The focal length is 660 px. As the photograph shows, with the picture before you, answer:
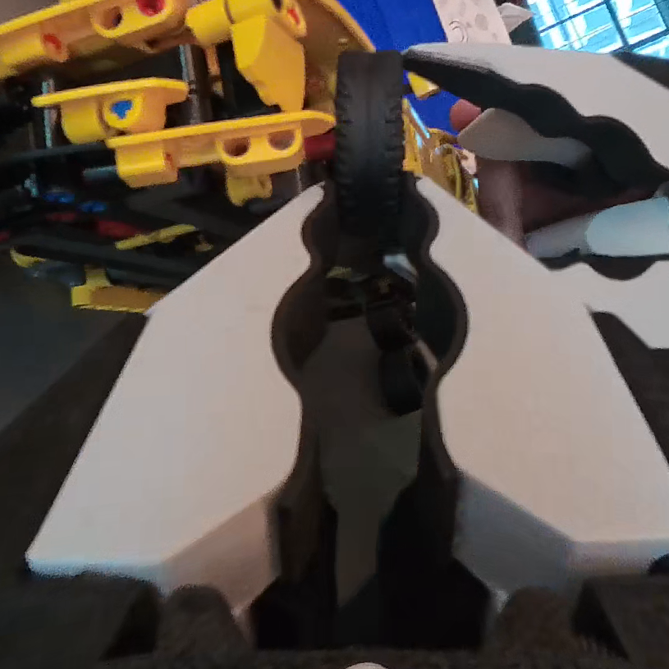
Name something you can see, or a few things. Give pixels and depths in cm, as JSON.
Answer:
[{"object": "part-built yellow lego car", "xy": [70, 124], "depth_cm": 11.3}, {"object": "black wheel", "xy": [368, 133], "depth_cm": 13.0}]

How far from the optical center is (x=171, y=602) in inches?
2.62

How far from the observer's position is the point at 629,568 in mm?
66

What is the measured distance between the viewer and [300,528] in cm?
7.7

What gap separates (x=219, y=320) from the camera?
3.74 inches

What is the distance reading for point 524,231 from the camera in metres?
0.24

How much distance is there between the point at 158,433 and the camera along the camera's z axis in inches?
3.16
